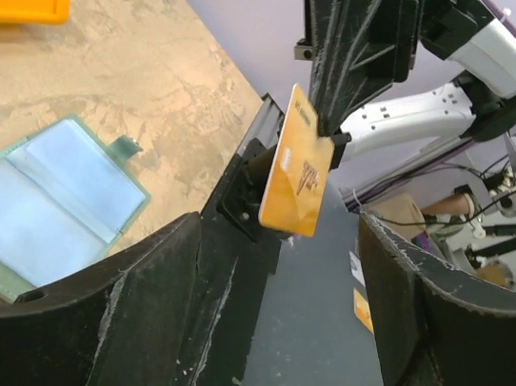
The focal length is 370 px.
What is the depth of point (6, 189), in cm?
24.0
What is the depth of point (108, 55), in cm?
41.4
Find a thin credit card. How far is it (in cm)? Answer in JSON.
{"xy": [290, 202], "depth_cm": 15.9}
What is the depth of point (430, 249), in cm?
125.6
